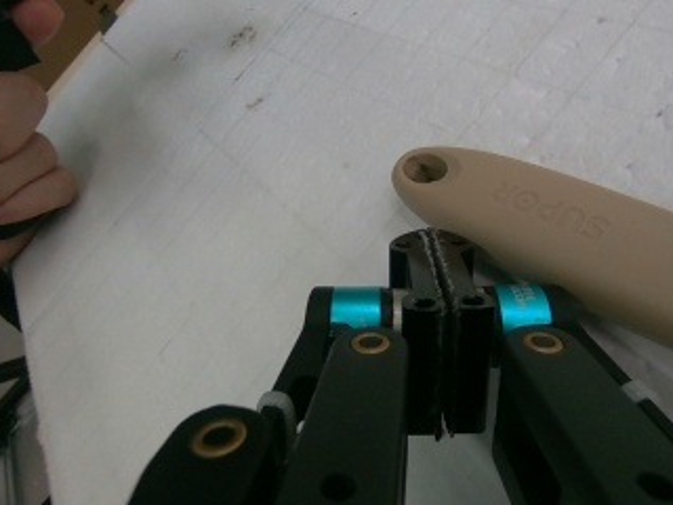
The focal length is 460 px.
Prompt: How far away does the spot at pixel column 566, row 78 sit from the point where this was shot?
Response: roughly 114 millimetres

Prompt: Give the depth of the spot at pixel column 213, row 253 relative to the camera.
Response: roughly 166 millimetres

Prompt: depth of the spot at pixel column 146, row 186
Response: roughly 215 millimetres

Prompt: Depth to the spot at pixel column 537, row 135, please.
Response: roughly 112 millimetres

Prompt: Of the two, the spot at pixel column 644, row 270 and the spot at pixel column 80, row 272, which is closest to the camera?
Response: the spot at pixel column 644, row 270

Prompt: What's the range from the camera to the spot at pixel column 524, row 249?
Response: roughly 92 millimetres

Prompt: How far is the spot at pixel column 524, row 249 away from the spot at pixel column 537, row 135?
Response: roughly 37 millimetres

